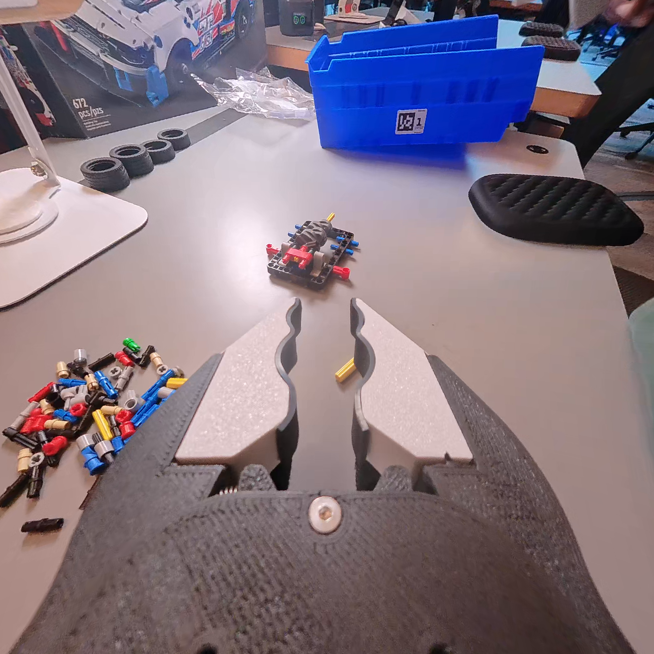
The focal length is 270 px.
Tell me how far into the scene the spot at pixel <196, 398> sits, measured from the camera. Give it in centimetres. It's roughly 7.8 cm from the lens.
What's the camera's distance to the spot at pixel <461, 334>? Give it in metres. It's about 0.227 m away.
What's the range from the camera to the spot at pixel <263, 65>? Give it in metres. Roughly 0.559 m from the viewpoint.
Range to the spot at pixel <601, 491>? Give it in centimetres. The spot at pixel <601, 491> sits about 16.2 cm away.
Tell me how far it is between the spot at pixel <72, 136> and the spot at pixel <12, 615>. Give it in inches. Close to 22.0 in.
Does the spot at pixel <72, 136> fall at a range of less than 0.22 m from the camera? No.
